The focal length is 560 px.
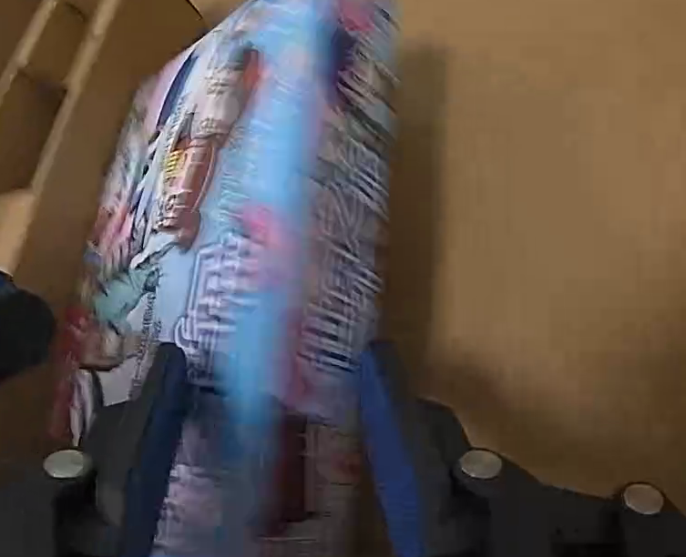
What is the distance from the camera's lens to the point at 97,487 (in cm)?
7.6

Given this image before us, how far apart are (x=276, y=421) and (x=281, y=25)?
0.382 ft

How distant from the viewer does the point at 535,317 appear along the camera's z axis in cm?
16.6

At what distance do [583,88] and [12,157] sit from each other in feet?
0.905

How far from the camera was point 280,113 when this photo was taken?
14.5 centimetres

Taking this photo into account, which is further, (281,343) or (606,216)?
(606,216)

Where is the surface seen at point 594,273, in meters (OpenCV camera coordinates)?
(0.078, 0.000, 0.162)

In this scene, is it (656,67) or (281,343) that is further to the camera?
(656,67)

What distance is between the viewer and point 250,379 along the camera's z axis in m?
0.123

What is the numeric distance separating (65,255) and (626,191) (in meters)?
0.212

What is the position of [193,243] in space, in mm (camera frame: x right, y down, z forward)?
(-42, -10, 156)

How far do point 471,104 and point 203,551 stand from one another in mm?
173

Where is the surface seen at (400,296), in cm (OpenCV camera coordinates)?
(1.9, 0.6, 18.8)

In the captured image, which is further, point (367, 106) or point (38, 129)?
point (38, 129)

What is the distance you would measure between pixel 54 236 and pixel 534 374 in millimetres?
186

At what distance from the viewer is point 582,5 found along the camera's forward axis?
192mm

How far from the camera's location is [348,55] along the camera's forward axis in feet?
0.507

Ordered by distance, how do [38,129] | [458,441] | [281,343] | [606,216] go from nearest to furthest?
[458,441] < [281,343] < [606,216] < [38,129]

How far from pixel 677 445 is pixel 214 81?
18.5 cm

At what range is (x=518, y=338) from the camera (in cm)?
16.6

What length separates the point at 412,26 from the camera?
0.227m

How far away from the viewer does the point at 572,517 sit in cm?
7.6

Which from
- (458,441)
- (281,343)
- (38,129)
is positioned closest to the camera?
(458,441)
